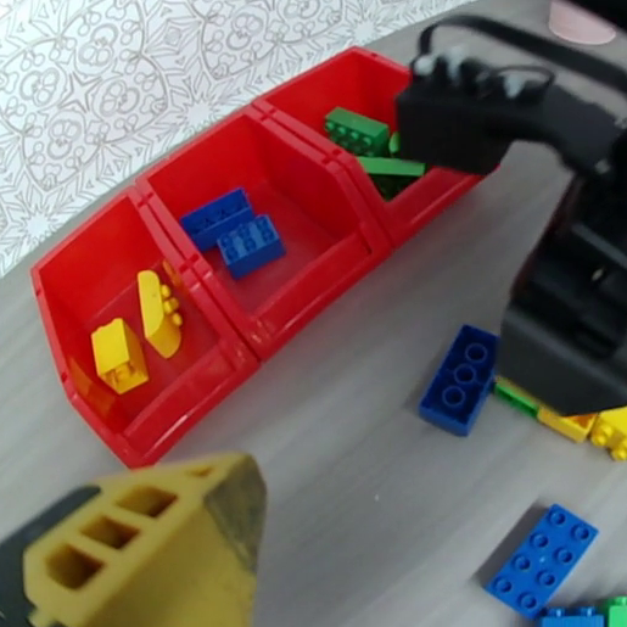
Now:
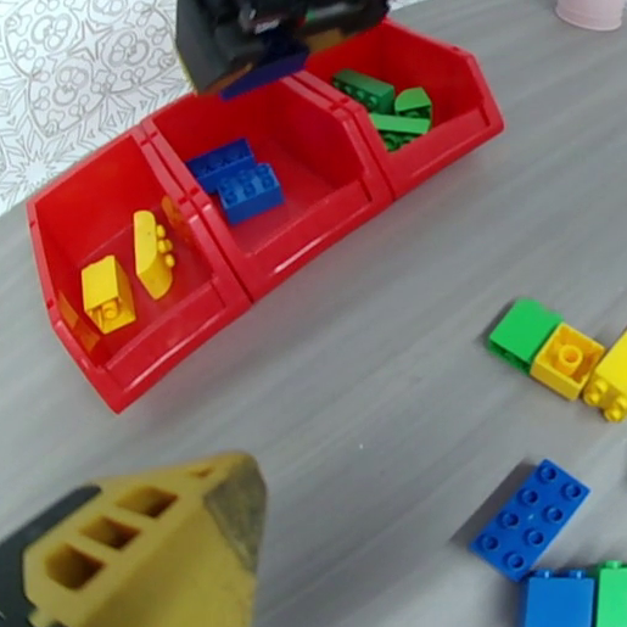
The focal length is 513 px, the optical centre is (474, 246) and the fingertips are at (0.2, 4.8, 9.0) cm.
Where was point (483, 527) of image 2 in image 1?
[498, 571]
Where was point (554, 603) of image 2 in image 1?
out of view
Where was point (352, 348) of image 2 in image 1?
[361, 402]
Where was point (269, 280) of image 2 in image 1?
[275, 340]
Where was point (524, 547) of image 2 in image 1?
[536, 587]
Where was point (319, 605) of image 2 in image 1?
out of view
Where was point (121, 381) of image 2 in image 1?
[140, 447]
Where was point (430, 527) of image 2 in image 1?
[446, 573]
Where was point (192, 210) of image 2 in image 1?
[194, 278]
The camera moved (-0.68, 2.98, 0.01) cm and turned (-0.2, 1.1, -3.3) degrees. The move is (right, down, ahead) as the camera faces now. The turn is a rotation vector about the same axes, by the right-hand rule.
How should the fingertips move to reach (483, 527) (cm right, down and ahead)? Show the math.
Match in image 1: (498, 571)
Lens distortion: too large to triangulate
Depth ≈ 22.6 cm
Right of the camera ≈ 0.5 cm
Down from the camera ≈ 14.1 cm
Offset = (right, down, depth) − fingertips = (0.5, 14.1, 22.6) − (0.2, 4.8, 9.0) = (0.3, 9.3, 13.6) cm
Between the fingers? no
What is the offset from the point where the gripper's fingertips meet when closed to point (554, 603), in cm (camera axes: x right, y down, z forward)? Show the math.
Match in image 1: out of view, so can't triangulate
Depth ≈ 19.0 cm
Right of the camera ≈ 3.7 cm
Down from the camera ≈ 16.6 cm
Offset = (right, down, depth) − fingertips = (3.7, 16.6, 19.0) − (0.2, 4.8, 9.0) = (3.5, 11.8, 10.0) cm
Between the fingers? no
